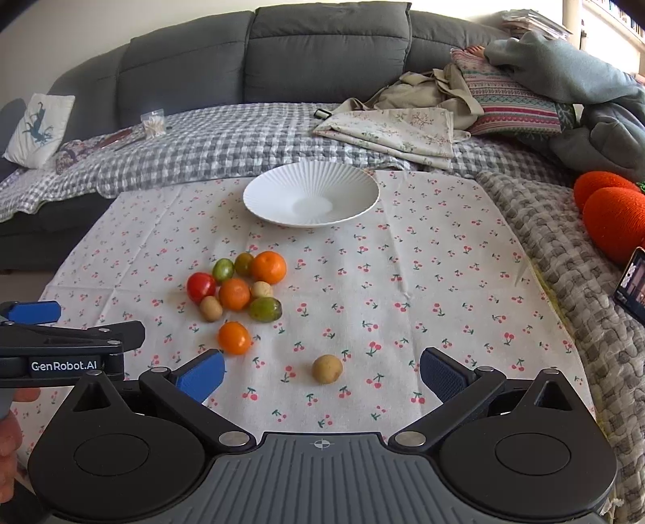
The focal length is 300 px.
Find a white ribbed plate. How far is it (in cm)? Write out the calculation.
Position in the image: (301, 193)
Edges: (243, 194), (379, 194)
Apparent size = 379 - 243 = 136 px
Physical size ≈ 21.1 cm
Distance from the camera = focal length · physical size / apparent size = 300 · 21.1 / 136 = 46.5 cm
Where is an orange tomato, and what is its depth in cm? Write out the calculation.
Position in the image: (267, 266)
Edges: (251, 263), (286, 271)
Apparent size = √((286 - 251)² + (271 - 263)²) = 36 px
Physical size ≈ 4.3 cm
Distance from the camera = focal length · physical size / apparent size = 300 · 4.3 / 36 = 35.8 cm
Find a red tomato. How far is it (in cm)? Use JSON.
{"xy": [200, 284], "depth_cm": 33.0}
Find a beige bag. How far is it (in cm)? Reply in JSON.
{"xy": [440, 88], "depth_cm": 67.9}
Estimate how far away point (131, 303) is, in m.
0.34
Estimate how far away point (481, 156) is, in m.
0.57
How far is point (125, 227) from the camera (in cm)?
47.5
